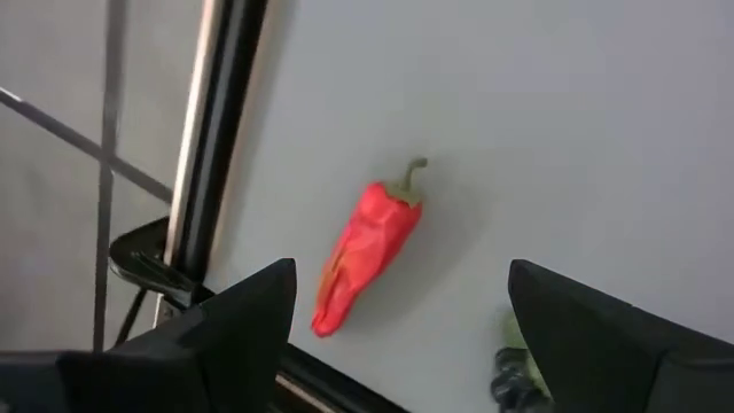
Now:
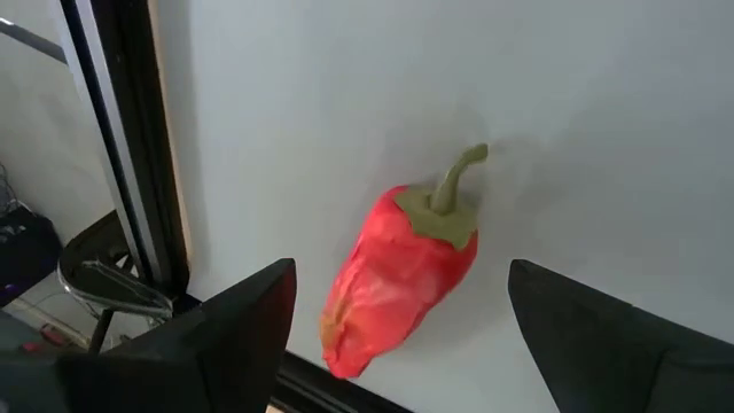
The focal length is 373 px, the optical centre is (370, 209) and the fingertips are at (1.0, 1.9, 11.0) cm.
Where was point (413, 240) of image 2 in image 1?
[387, 200]
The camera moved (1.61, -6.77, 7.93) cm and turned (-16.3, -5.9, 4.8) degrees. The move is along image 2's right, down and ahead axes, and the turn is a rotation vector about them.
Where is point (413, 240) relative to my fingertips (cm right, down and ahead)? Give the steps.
Match in image 1: (387, 200)
Lens distortion: small
Corrected for the turn = (387, 200) rotated by (16.3, 5.9, -4.8) degrees = (422, 86)
Disparity in y = 86 - 240 = -154 px
Pixels from centre = 86 - 209 = -123 px
Depth = (focal length * move down - pixels from centre * move ahead) / disparity = (373 * (-6.77) - (-123) * 7.93) / (-154) = (-2525.21 - (-975.39)) / (-154) = -1549.82 / (-154) = 10.1 cm
Right of the camera = (x - centre x) * depth / focal length = (413 - 370) * 10.1 / 373 = 1.2 cm
Down from the camera = (y - centre y) * depth / focal length = (240 - 209) * 10.1 / 373 = 0.8 cm
Offset = (right, down, depth) - fingertips = (1.2, 0.8, 10.1) - (1.0, 1.9, 11.0) = (0.2, -1.1, -0.9) cm
Between the fingers? maybe
